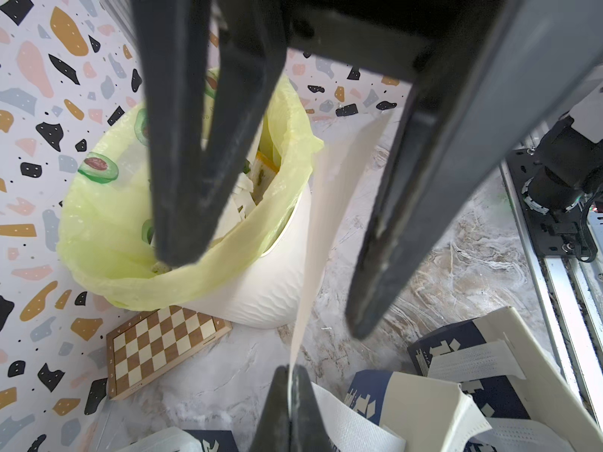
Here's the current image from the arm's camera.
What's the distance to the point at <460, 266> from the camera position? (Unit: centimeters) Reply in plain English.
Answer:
Seen from the camera, the point at <460, 266> lies at a depth of 42.3 centimeters.
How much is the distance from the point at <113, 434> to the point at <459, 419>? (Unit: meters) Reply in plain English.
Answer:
The actual distance between the point at <113, 434> and the point at <459, 419> is close to 0.561 meters.
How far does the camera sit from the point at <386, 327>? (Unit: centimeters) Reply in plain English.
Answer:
The estimated depth of the point at <386, 327> from the camera is 40.5 centimeters.
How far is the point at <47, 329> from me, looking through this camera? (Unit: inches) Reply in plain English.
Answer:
Seen from the camera, the point at <47, 329> lies at a depth of 15.6 inches.
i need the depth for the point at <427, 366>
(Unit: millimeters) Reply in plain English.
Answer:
Measured from the camera, the point at <427, 366> is 331 millimeters away.
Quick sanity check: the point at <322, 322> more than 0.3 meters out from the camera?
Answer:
yes
